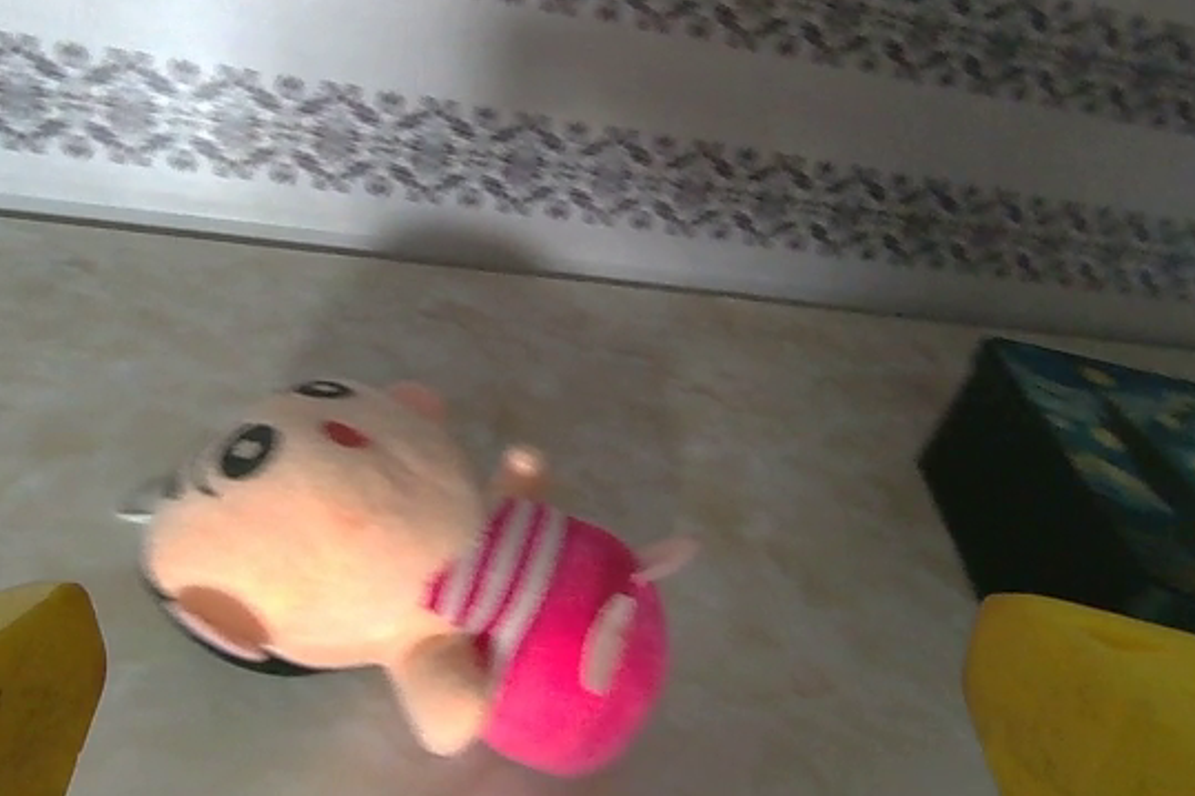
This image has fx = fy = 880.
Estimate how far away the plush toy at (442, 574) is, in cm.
28.5
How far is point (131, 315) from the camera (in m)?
0.464
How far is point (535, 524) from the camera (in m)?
0.306
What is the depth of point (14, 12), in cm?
47.4
